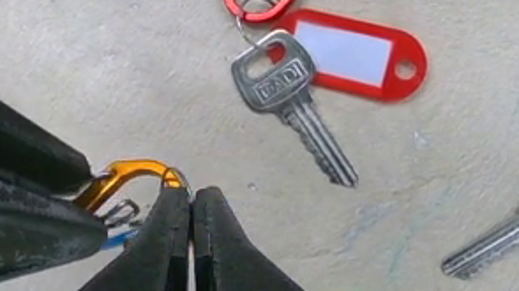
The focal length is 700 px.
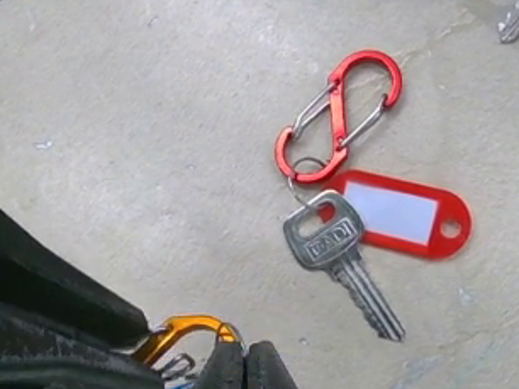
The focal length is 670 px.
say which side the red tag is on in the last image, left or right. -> Right
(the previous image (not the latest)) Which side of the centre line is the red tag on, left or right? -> Right
